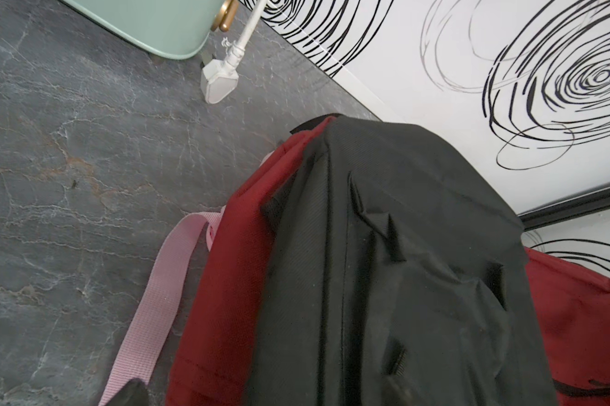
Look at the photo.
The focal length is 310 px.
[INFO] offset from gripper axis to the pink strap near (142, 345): left by 7.5 centimetres, down by 6.6 centimetres
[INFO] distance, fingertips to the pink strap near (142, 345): 12.4 centimetres
